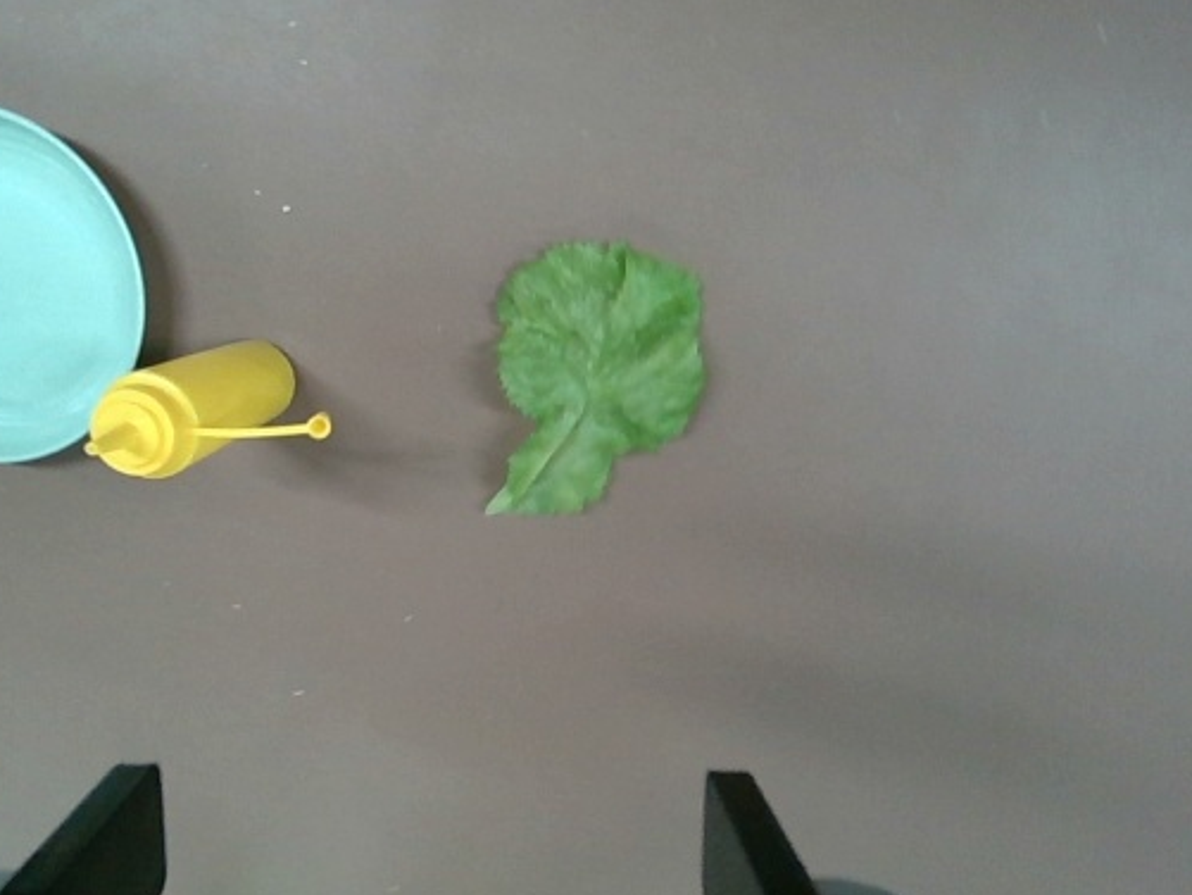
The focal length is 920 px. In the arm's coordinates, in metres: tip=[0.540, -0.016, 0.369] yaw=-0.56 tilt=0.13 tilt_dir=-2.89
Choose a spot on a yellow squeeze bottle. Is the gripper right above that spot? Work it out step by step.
Yellow squeeze bottle: at (167, 415)
Where the gripper would land: (537, 428)
Gap right in the picture: about -0.150 m
Gap up in the picture: about 0.030 m
Picture right, in the arm's axes = (cos(yaw), sin(yaw)) = (cos(-0.56), sin(-0.56)) = (0.847, -0.531)
Picture up, in the arm's axes = (-sin(yaw), cos(yaw)) = (0.531, 0.847)
Move = gap right * picture right + gap up * picture up = -0.150 * (0.847, -0.531) + 0.030 * (0.531, 0.847) = (-0.111, 0.105) m
New position = tip + move = (0.540, -0.016) + (-0.111, 0.105) = (0.429, 0.089) m
Length of the move = sqrt((-0.111)^2 + 0.105^2) = 0.153 m
Lined up (within 0.02 m)? 0.153 >= 0.02, so no
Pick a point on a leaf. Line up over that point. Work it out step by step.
Leaf: at (600, 358)
Where the gripper would land: (537, 428)
Gap right in the picture: about 0.035 m
Gap up in the picture: about 0.038 m
Picture right, in the arm's axes = (cos(yaw), sin(yaw)) = (cos(-0.56), sin(-0.56)) = (0.847, -0.531)
Picture up, in the arm's axes = (-sin(yaw), cos(yaw)) = (0.531, 0.847)
Move = gap right * picture right + gap up * picture up = 0.035 * (0.847, -0.531) + 0.038 * (0.531, 0.847) = (0.050, 0.014) m
New position = tip + move = (0.540, -0.016) + (0.050, 0.014) = (0.590, -0.002) m
Length of the move = sqrt(0.050^2 + 0.014^2) = 0.052 m
Lined up to begin with (within 0.02 m)? 0.052 >= 0.02, so no
